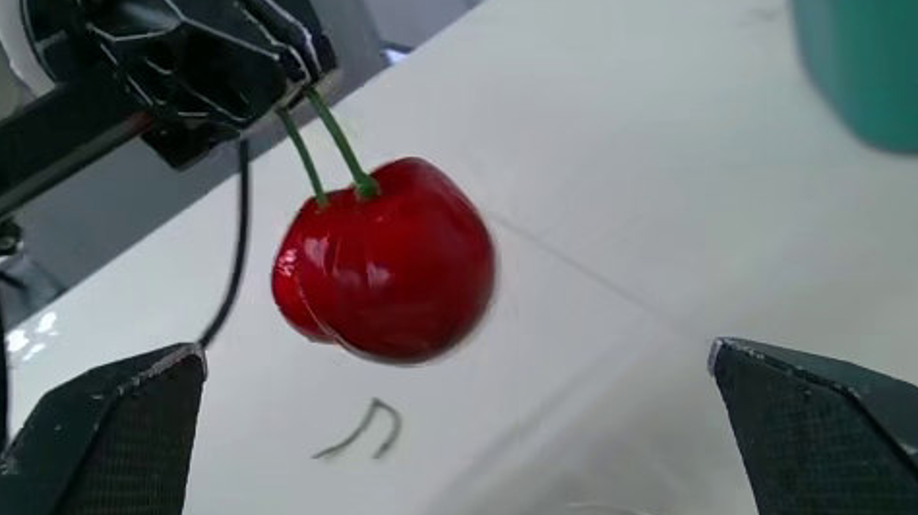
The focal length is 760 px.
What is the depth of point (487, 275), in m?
0.127
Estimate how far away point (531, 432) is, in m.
0.379
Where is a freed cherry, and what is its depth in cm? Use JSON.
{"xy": [392, 270], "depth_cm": 11.9}
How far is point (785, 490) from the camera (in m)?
0.085
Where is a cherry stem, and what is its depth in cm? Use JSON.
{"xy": [363, 179], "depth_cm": 12.4}
